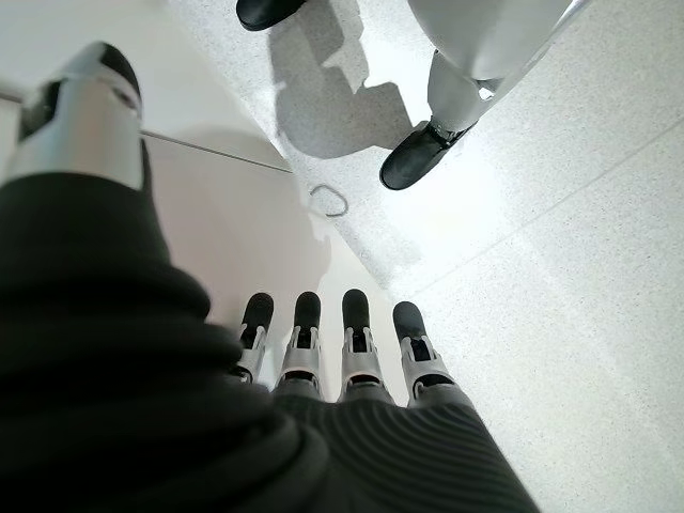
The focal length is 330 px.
Give me the depth of the spot at pixel [490, 191]. 56.0 centimetres.
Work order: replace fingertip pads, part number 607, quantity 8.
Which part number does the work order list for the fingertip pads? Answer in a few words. Part number 607
Distance of the spot at pixel [247, 242] relative to the floor near [556, 267]? 56.6 centimetres.
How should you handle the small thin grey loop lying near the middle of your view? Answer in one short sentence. Pinch it gently between your fingertips and lift it slowly.
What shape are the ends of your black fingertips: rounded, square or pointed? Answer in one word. Rounded
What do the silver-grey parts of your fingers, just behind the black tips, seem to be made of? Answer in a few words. Metal or silver-coloured plastic
